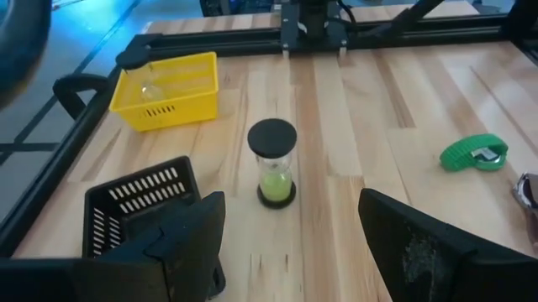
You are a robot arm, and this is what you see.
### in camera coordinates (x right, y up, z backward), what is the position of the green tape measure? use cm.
(24.6, 0.3, -31.8)

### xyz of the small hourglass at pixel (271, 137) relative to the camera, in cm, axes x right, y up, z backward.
(0.1, 1.5, -25.3)

